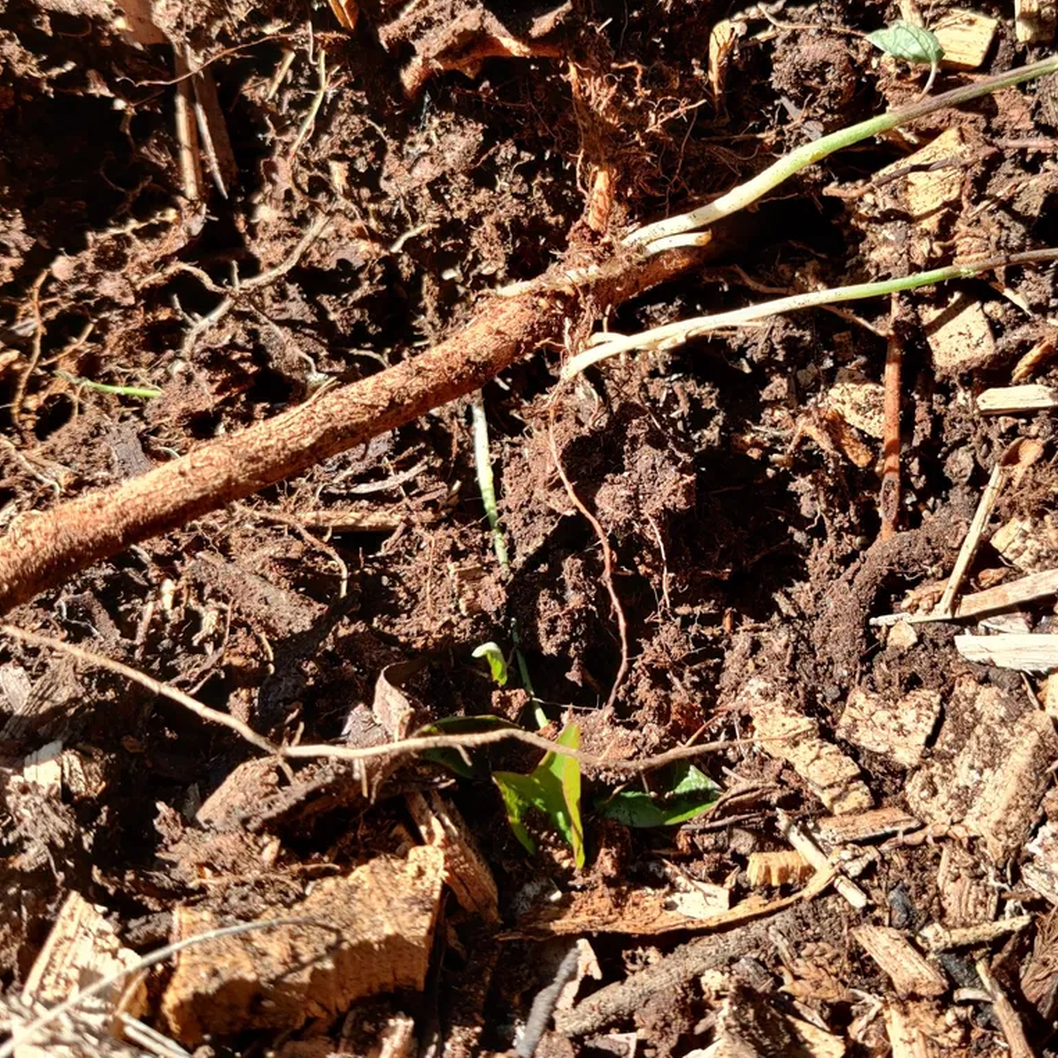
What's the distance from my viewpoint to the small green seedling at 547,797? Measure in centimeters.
Roughly 31.9 cm.
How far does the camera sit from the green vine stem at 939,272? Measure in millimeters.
It's 300 mm away.
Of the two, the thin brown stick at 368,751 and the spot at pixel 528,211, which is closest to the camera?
That would be the thin brown stick at 368,751.
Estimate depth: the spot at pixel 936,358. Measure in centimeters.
Approximately 32.6 cm.
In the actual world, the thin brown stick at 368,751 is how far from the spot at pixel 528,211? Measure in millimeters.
Roughly 151 mm.
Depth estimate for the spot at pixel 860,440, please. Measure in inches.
That's 13.0 in.
